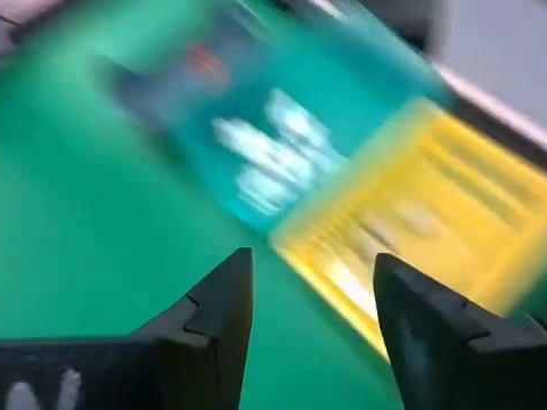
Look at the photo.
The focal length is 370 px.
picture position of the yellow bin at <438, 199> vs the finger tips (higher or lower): Higher
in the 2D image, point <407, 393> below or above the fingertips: Below
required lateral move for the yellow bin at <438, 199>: Right
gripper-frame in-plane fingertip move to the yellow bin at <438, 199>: 11 cm right, 4 cm down
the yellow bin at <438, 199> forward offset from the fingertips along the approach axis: 17 cm
